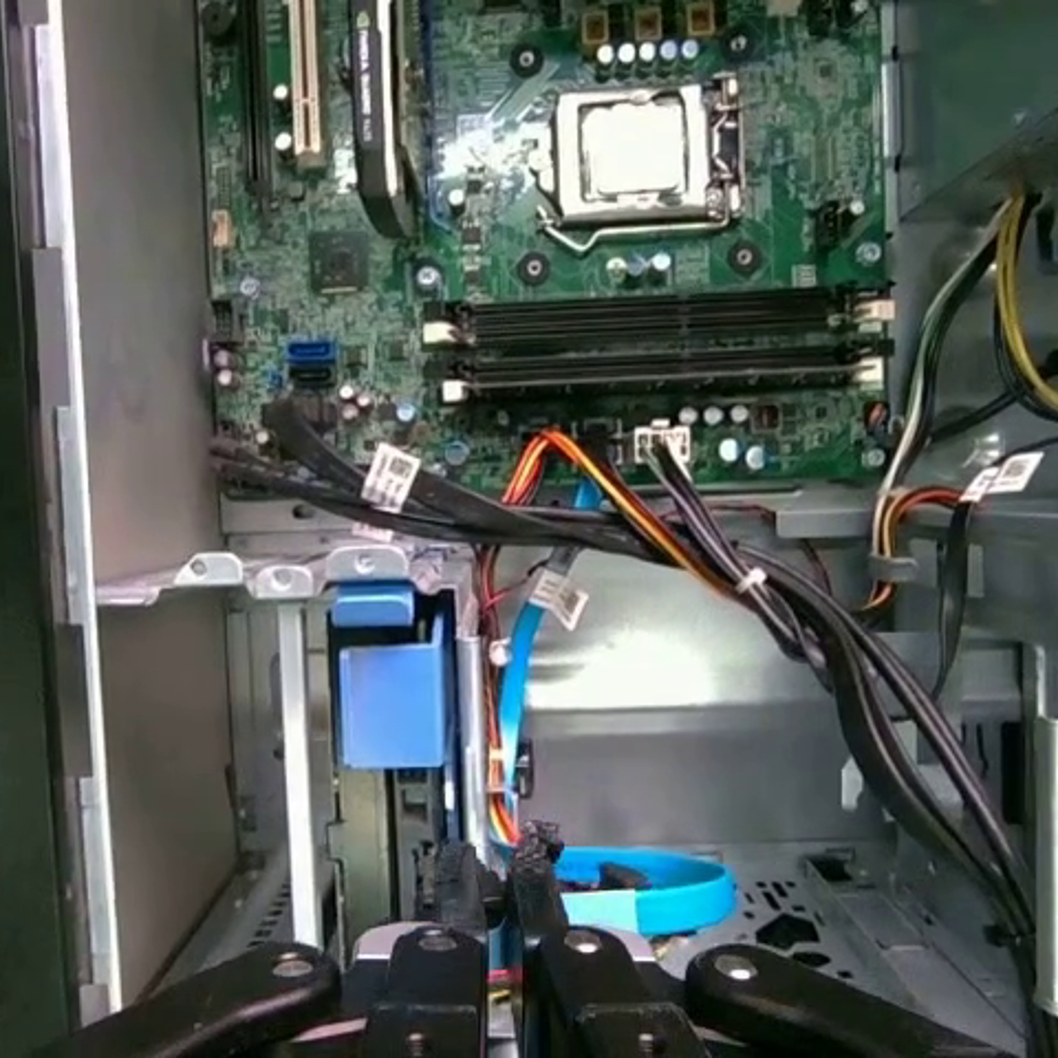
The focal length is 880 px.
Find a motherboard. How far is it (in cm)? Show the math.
Position in the image: (508, 219)
Endpoints: (210, 245), (884, 245)
Apparent size = 884 - 210 = 674 px
Physical size ≈ 24.2 cm
Distance = focal length × physical size / apparent size = 880 × 24.2 / 674 = 31.6 cm
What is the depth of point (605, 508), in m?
0.280
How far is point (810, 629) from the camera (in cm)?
26.0
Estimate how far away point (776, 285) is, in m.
0.309
